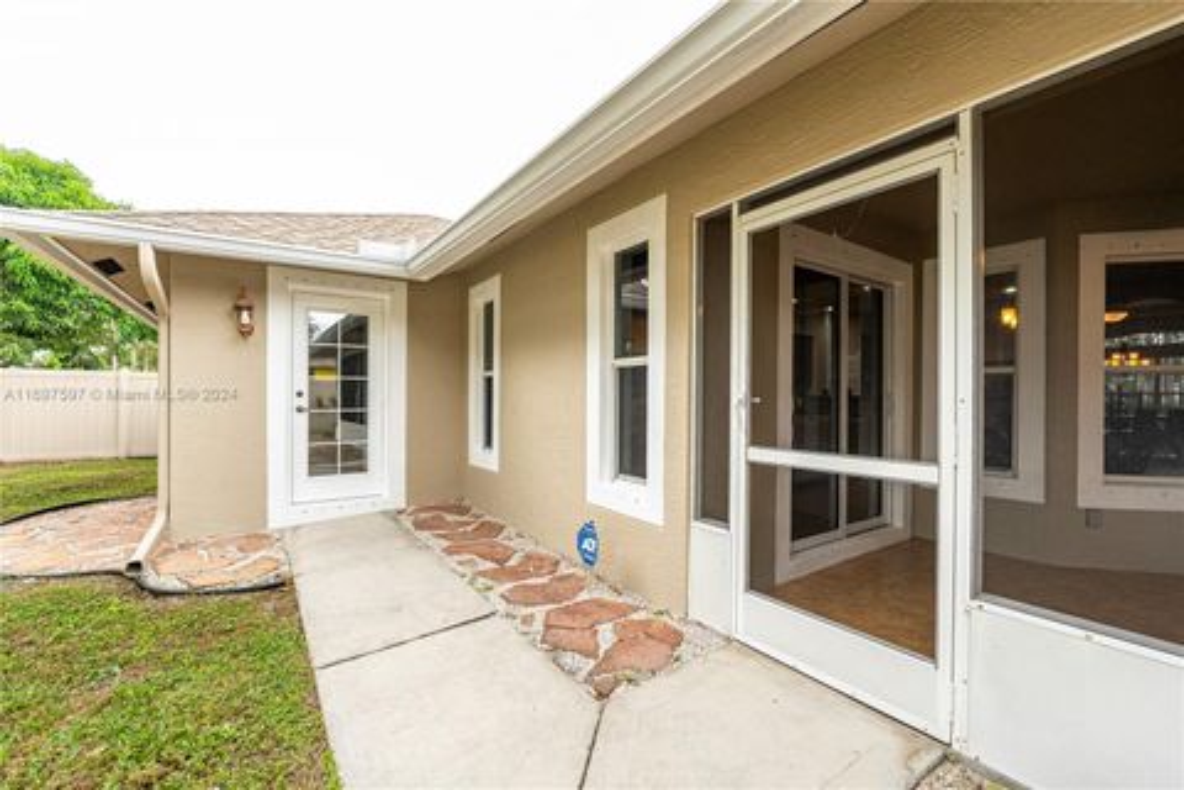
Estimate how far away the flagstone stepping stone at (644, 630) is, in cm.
266.0
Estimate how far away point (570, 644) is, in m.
2.551
